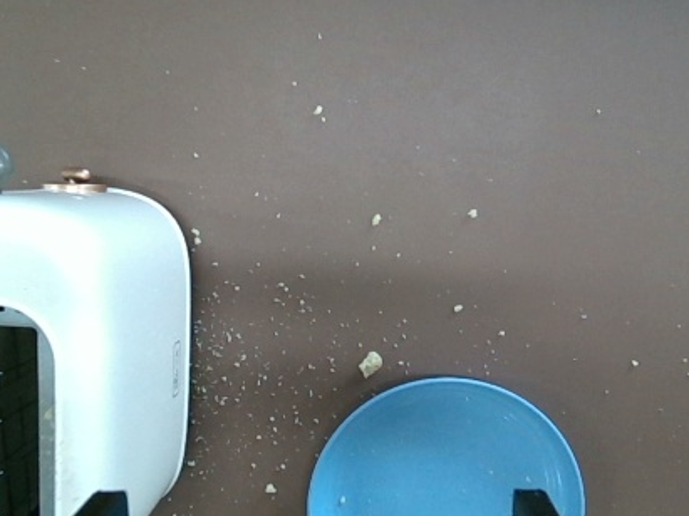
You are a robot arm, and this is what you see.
<question>If you stretched a string from the spot at pixel [604, 5] straight to the spot at pixel [399, 488], how long would it be? (Unit: cm) No need to be exact. Don't use digits.</question>
<answer>thirty-seven centimetres</answer>
<question>What's the distance from my viewpoint to the spot at pixel [155, 294]? (Unit: cm) No need to be exact. Don't use digits.</question>
<answer>thirty-nine centimetres</answer>
<question>Find the depth of the spot at pixel [438, 143]. (Unit: cm) No need to be exact. Don't use digits.</question>
<answer>forty-five centimetres</answer>
<question>What distance separates the spot at pixel [119, 191] from the camera? (Unit: cm) No need to be exact. Don't use digits.</question>
<answer>forty-five centimetres</answer>
<question>What's the z-distance of the spot at pixel [619, 146] from the camera? (Unit: cm) No need to be exact. Don't use digits.</question>
<answer>forty-five centimetres</answer>
